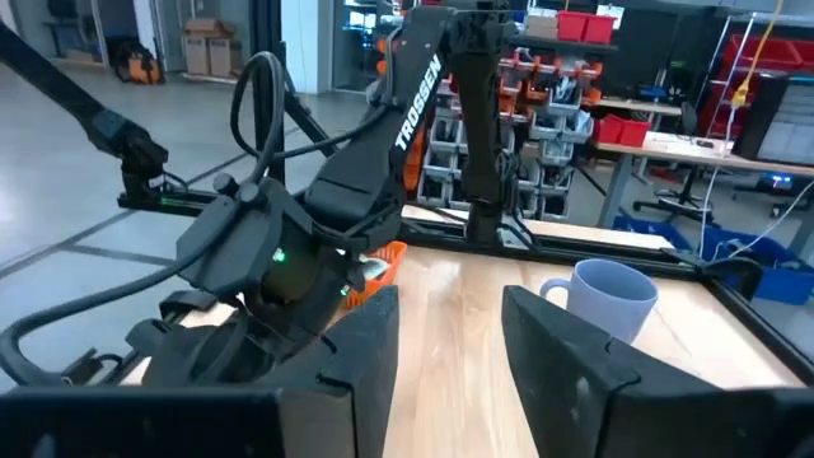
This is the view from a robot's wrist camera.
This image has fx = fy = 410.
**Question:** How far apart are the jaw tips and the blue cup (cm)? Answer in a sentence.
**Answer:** The gap from the gripper tips to the blue cup is around 37.7 cm.

